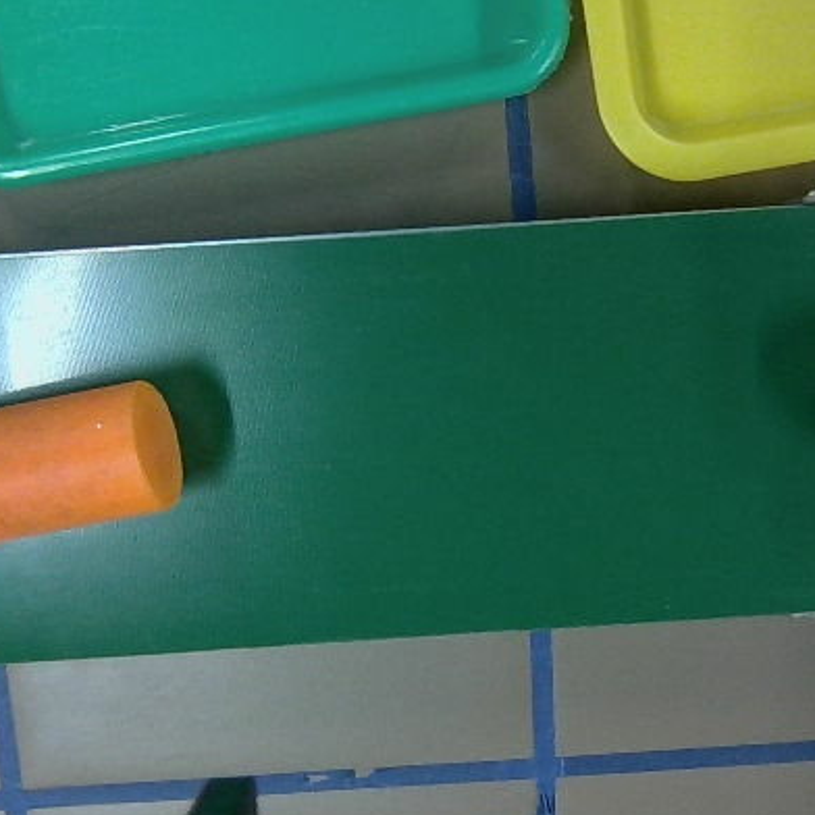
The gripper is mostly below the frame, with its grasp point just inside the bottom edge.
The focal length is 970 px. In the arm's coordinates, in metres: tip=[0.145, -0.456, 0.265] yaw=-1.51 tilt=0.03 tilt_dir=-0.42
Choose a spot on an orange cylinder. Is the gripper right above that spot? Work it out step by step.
Orange cylinder: pixel (75, 460)
Where the gripper would land: (501, 553)
Offset right in the picture: about -0.143 m
Offset up in the picture: about 0.041 m
Picture right, in the arm's axes = (cos(yaw), sin(yaw)) = (cos(-1.51), sin(-1.51)) = (0.061, -0.998)
Picture up, in the arm's axes = (-sin(yaw), cos(yaw)) = (0.998, 0.061)
Move = offset right * picture right + offset up * picture up = -0.143 * (0.061, -0.998) + 0.041 * (0.998, 0.061) = (0.032, 0.145) m
New position = tip + move = (0.145, -0.456) + (0.032, 0.145) = (0.177, -0.311) m
Length of the move = sqrt(0.032^2 + 0.145^2) = 0.148 m
Lined up (within 0.02 m)? 0.148 >= 0.02, so no
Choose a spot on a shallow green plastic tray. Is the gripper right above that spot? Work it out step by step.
Shallow green plastic tray: pixel (65, 59)
Where the gripper would land: (501, 553)
Offset right in the picture: about -0.172 m
Offset up in the picture: about 0.197 m
Picture right, in the arm's axes = (cos(yaw), sin(yaw)) = (cos(-1.51), sin(-1.51)) = (0.061, -0.998)
Picture up, in the arm's axes = (-sin(yaw), cos(yaw)) = (0.998, 0.061)
Move = offset right * picture right + offset up * picture up = -0.172 * (0.061, -0.998) + 0.197 * (0.998, 0.061) = (0.186, 0.184) m
New position = tip + move = (0.145, -0.456) + (0.186, 0.184) = (0.331, -0.272) m
Length of the move = sqrt(0.186^2 + 0.184^2) = 0.262 m
Lined up (within 0.02 m)? 0.262 >= 0.02, so no
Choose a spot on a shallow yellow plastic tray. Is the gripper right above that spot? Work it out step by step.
Shallow yellow plastic tray: pixel (745, 59)
Where the gripper would land: (501, 553)
Offset right in the picture: about 0.106 m
Offset up in the picture: about 0.193 m
Picture right, in the arm's axes = (cos(yaw), sin(yaw)) = (cos(-1.51), sin(-1.51)) = (0.061, -0.998)
Picture up, in the arm's axes = (-sin(yaw), cos(yaw)) = (0.998, 0.061)
Move = offset right * picture right + offset up * picture up = 0.106 * (0.061, -0.998) + 0.193 * (0.998, 0.061) = (0.199, -0.094) m
New position = tip + move = (0.145, -0.456) + (0.199, -0.094) = (0.344, -0.550) m
Length of the move = sqrt(0.199^2 + (-0.094)^2) = 0.220 m
Lined up (within 0.02 m)? 0.220 >= 0.02, so no
